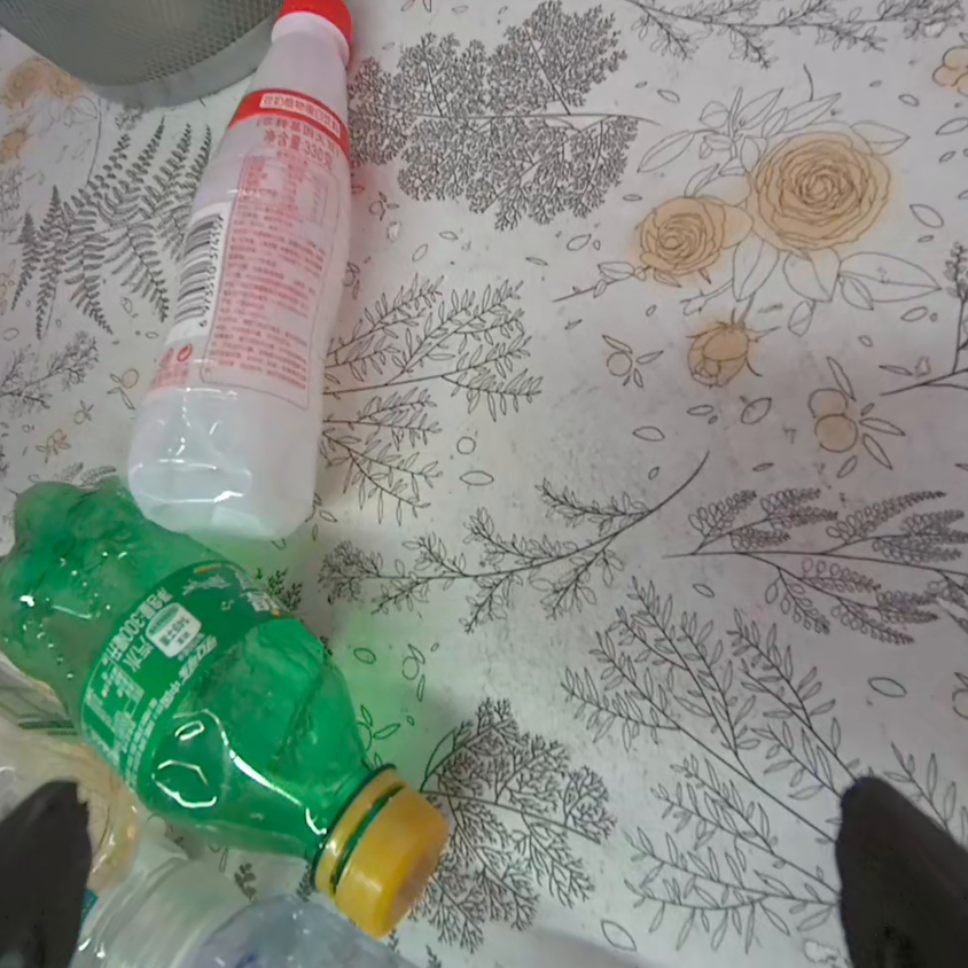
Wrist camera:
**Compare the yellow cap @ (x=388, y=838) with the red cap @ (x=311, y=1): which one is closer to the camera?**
The yellow cap

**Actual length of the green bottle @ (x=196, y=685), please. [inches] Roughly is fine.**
6 in

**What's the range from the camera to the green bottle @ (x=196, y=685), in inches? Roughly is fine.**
8 in

